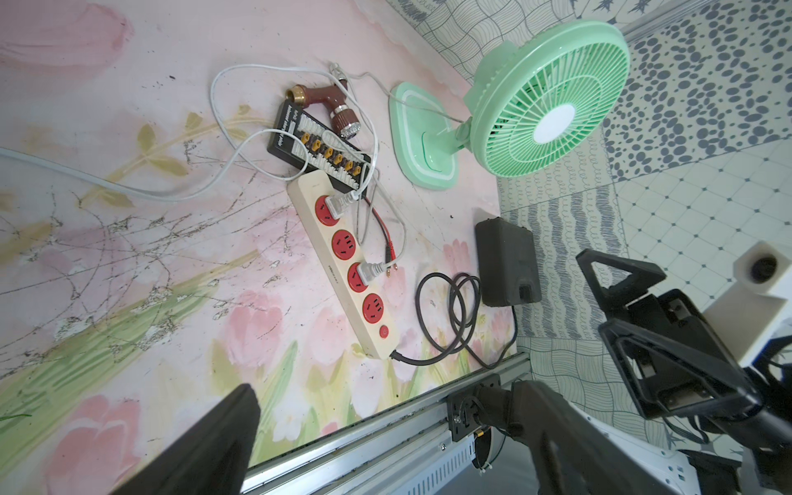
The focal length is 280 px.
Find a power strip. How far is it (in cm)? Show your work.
Pixel: (331, 236)
Endpoints: (303, 174), (389, 355)
Size in pixels = sqrt((389 - 303)^2 + (355 - 174)^2) = 200 px
Actual size ≈ 24.9 cm
Distance from the camera = focal length * actual size / size in pixels = 280 * 24.9 / 200 = 34.9 cm
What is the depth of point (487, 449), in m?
0.558
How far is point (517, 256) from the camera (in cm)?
68.0
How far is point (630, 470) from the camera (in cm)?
6.0
